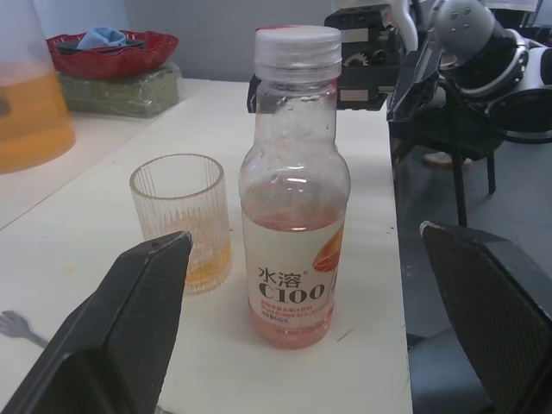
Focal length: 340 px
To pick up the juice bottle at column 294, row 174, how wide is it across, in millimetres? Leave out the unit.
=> 59
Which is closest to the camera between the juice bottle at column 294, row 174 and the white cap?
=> white cap
